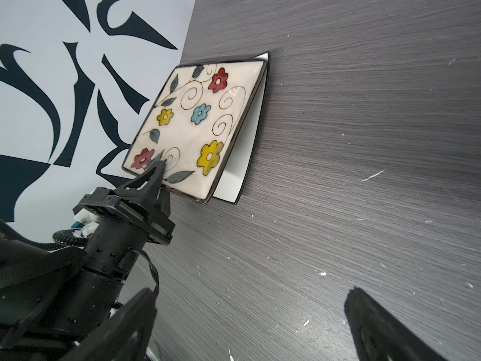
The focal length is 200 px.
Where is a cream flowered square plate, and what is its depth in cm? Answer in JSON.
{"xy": [188, 133], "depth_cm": 31.7}
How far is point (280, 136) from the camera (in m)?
0.291
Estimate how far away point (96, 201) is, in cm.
23.0
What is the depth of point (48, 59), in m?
0.346
